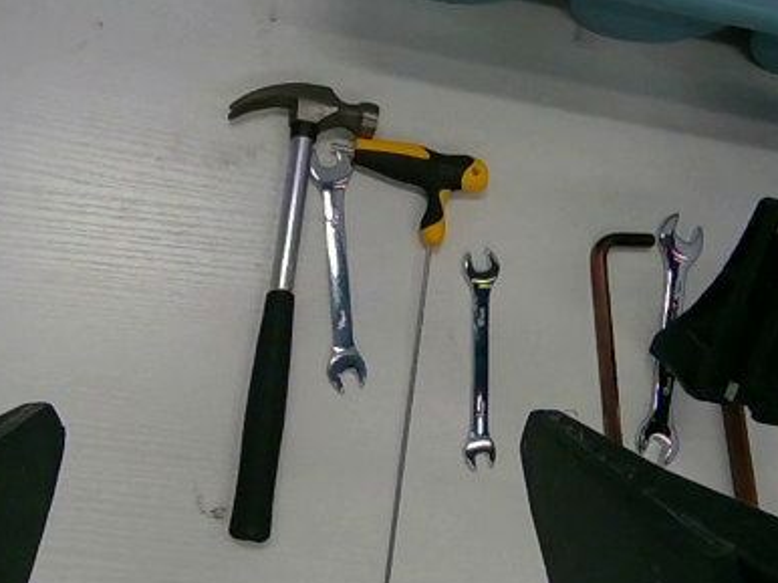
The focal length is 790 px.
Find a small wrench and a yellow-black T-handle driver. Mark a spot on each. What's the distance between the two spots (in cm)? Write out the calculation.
Small wrench: pixel (331, 178), depth ~ 43.1 cm
Yellow-black T-handle driver: pixel (442, 174), depth ~ 43.2 cm
Difference across the image ~ 6.1 cm
Depth difference = 43.2 - 43.1 = 0.1 cm
Total distance = sqrt(difference across the image**2 + depth difference**2) = sqrt(6.1**2 + 0.1**2) = 6.1 cm
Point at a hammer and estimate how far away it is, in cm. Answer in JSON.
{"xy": [313, 107], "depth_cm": 42.3}
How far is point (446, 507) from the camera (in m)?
0.42
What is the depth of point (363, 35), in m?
0.45
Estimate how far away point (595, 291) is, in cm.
45.1
